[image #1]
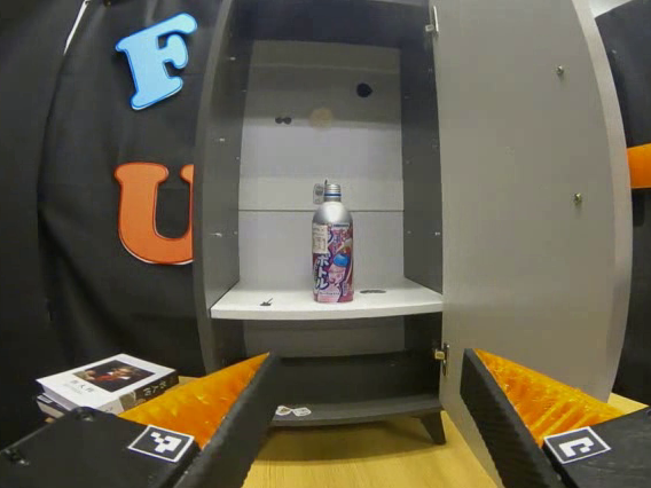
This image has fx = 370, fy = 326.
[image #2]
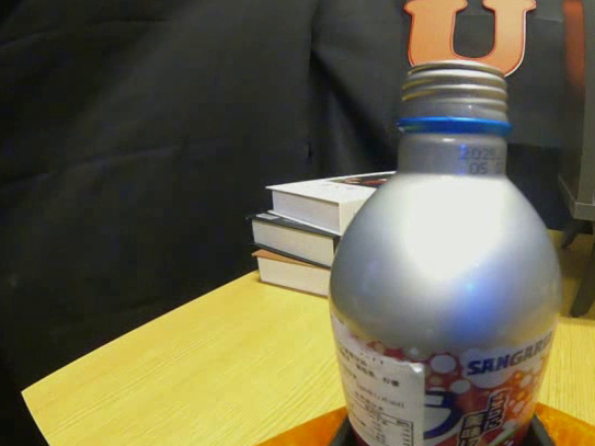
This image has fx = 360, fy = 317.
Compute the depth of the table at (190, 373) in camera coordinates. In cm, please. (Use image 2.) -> 26.5
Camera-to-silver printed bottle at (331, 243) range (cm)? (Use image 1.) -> 51.8
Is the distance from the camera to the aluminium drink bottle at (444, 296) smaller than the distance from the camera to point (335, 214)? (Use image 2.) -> yes
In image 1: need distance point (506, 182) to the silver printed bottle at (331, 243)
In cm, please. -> 26.6
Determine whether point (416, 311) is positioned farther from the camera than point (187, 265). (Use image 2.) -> no
